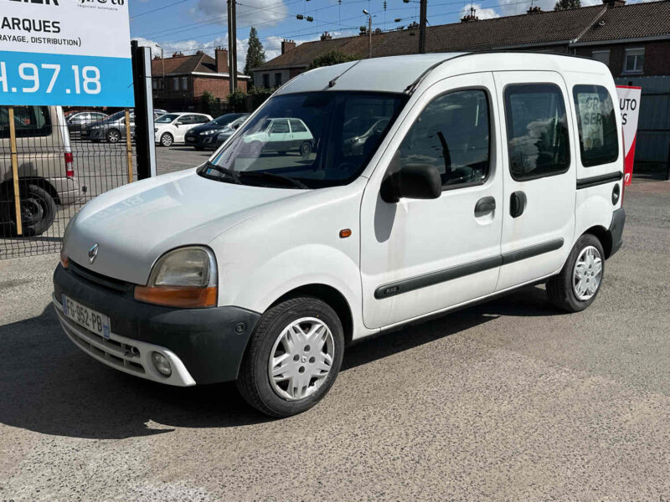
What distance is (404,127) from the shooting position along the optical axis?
13.0 ft

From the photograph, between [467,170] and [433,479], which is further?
[467,170]

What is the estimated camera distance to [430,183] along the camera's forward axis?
12.1ft

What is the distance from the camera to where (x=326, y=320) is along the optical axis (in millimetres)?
3676

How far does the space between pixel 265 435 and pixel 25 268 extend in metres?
4.60

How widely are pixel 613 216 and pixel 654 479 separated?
10.1 ft

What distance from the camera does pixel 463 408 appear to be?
3807 millimetres

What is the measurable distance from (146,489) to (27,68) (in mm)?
5830

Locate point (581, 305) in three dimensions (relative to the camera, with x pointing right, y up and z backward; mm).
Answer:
(2070, -460, -5598)

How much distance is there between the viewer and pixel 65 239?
4.07 m

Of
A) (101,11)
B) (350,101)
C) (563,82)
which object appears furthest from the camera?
(101,11)

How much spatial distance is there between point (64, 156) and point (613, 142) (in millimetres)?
6490

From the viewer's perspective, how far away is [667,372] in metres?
4.37

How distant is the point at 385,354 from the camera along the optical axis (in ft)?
15.3

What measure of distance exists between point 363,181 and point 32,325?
305cm

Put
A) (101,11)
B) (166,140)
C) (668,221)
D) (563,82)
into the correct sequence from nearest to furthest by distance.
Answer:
(563,82) < (101,11) < (668,221) < (166,140)

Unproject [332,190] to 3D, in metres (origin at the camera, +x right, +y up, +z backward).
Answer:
(-0.02, 0.34, -3.72)

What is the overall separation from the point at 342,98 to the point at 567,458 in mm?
2550

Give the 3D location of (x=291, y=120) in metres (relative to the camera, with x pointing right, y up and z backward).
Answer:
(-0.29, 0.88, -4.46)

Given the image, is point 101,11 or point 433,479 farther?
point 101,11

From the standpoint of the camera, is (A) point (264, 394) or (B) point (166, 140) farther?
(B) point (166, 140)

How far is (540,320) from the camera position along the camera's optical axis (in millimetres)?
5434

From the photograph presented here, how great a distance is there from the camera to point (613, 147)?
5.64 m
